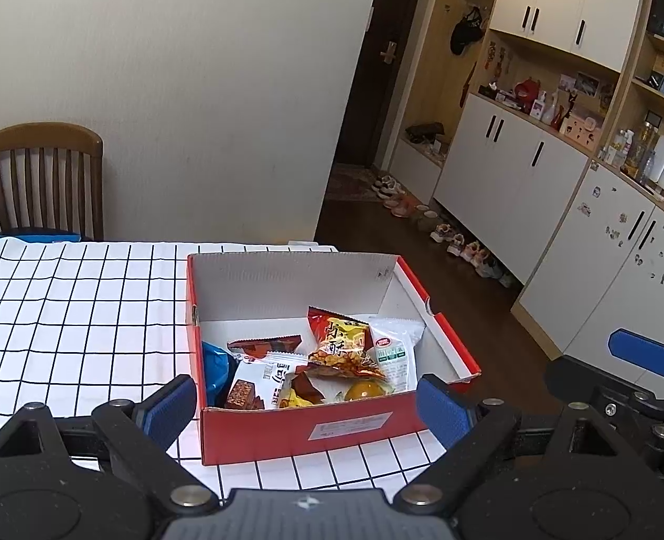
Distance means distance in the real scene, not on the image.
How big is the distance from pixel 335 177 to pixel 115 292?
259.2 centimetres

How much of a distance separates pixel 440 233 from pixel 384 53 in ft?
4.874

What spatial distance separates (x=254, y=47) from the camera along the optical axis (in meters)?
1.033

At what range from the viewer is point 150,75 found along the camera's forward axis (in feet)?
3.159

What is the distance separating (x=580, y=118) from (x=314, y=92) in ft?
5.038

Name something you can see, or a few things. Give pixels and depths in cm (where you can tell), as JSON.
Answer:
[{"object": "white bar wrapper", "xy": [259, 382], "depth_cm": 35.9}, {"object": "orange-red bag", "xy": [340, 346], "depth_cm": 43.3}, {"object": "red cardboard box", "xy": [353, 432], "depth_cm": 36.8}, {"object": "white-green packet", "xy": [393, 353], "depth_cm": 43.7}, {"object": "blue packet", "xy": [213, 364]}, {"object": "wooden chair", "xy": [44, 178], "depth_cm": 96.6}]

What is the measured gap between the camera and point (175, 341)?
1.483 ft

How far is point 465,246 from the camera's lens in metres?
2.411

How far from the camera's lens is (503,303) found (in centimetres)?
214.4

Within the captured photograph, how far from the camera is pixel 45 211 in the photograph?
40.00 inches

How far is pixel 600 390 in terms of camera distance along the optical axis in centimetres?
13.0

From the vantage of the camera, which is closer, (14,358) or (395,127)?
(14,358)

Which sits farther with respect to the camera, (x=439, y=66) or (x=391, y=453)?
(x=439, y=66)

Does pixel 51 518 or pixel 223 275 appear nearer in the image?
pixel 51 518

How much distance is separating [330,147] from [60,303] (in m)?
1.083

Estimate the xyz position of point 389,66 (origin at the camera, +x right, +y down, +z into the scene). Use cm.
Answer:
(47.2, -160.5, 279.3)

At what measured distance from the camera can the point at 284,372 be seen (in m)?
0.364

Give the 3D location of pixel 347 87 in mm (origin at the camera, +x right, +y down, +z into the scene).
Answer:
(60, -612, 1222)
